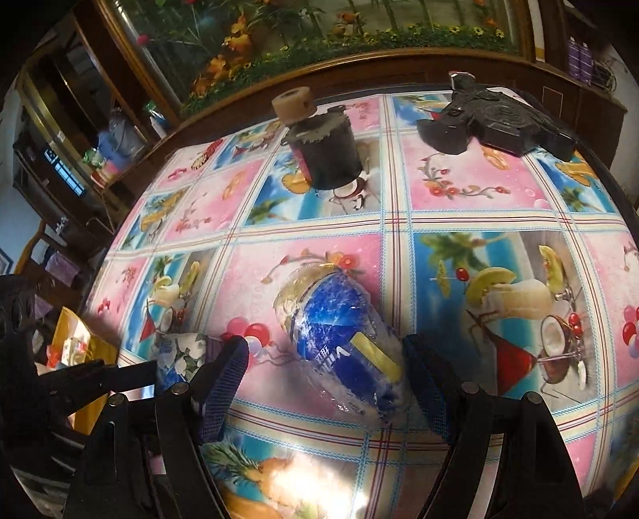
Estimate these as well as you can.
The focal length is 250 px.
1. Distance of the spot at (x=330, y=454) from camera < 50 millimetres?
No.
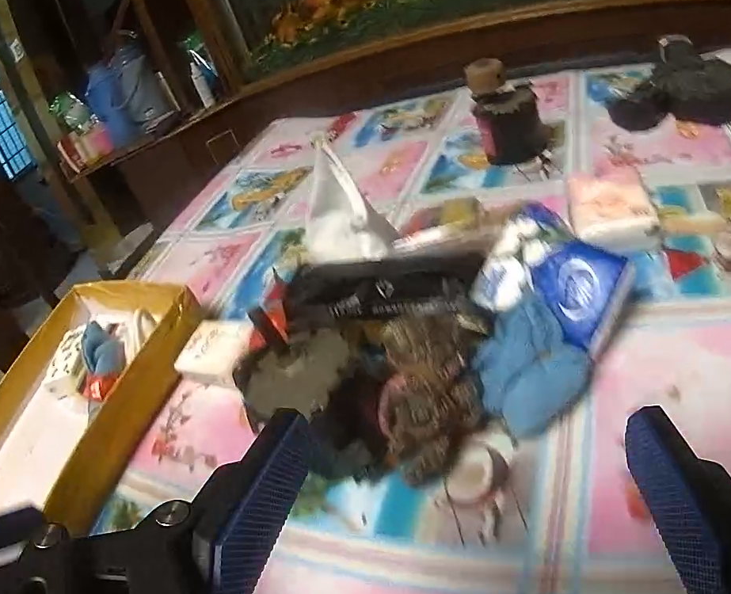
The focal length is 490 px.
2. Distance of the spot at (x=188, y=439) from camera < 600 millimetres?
Yes.
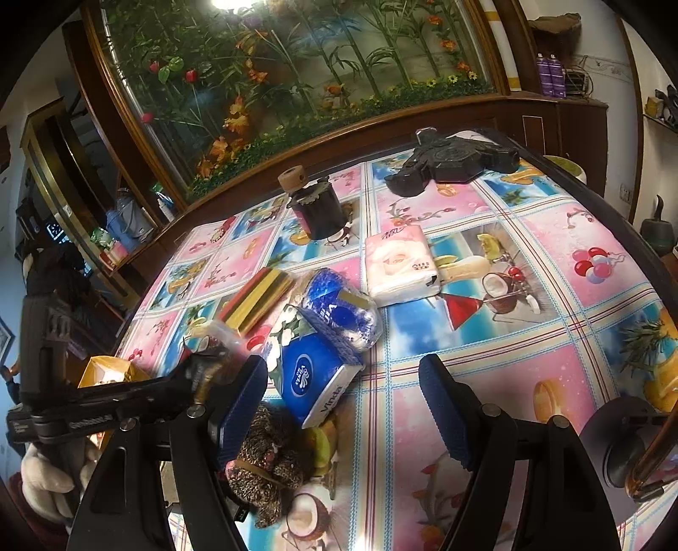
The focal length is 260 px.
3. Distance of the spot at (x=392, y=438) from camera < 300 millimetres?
Yes.
